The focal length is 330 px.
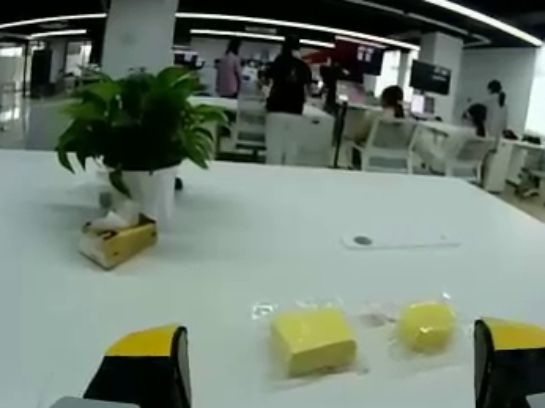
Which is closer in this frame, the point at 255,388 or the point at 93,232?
the point at 255,388

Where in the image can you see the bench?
[8,300]

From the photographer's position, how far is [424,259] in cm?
62.5

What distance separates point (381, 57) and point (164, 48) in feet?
11.392

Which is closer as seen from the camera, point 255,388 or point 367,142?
point 255,388

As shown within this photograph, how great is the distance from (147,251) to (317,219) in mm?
400

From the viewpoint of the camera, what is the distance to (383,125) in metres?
2.706

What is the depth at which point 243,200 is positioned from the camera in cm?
86.8

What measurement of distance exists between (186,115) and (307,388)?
52.6cm

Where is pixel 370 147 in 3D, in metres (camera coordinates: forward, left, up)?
(2.770, -0.846, 0.488)

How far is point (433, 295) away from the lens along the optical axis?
504 mm

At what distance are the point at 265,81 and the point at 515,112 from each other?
4.674 m

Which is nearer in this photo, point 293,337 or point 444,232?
point 293,337

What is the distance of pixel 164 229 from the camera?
670mm

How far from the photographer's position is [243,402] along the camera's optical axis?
310 mm

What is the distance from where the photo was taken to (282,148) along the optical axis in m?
3.120

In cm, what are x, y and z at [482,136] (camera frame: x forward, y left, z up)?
(262.4, -194.7, 61.2)

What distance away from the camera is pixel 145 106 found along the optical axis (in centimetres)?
54.5
